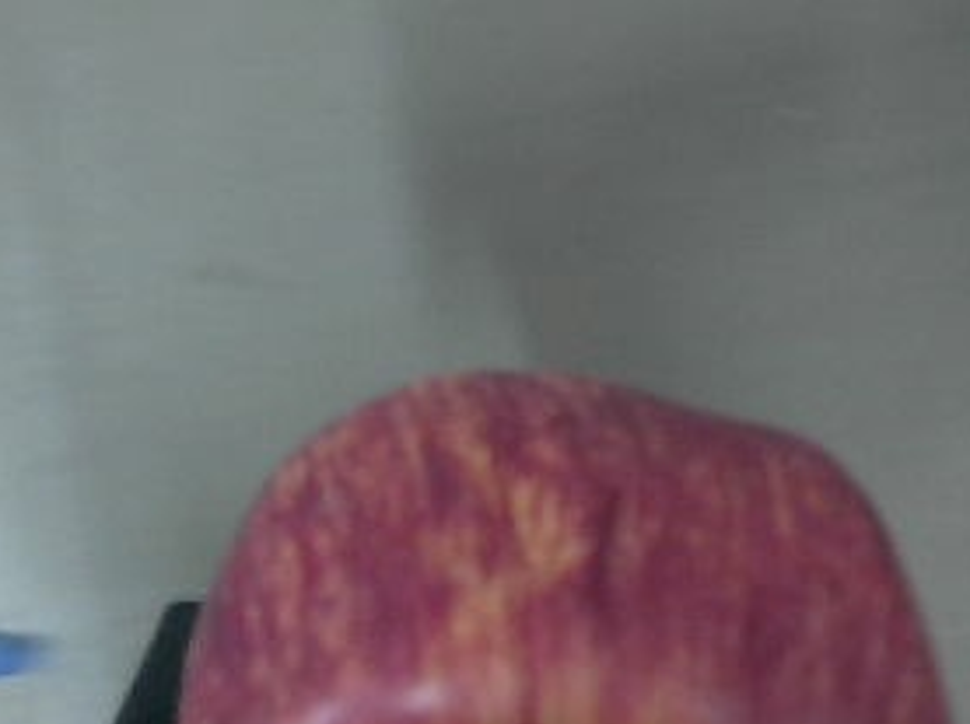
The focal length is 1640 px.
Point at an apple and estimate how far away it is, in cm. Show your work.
Pixel: (565, 708)
Endpoints: (183, 689), (940, 689)
Apparent size = 940 − 183 = 757 px
Physical size ≈ 5.4 cm
Depth = focal length × physical size ÷ apparent size = 1640 × 5.4 ÷ 757 = 11.7 cm
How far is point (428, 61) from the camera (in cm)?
26.9
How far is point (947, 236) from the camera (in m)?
0.266
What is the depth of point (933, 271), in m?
0.267
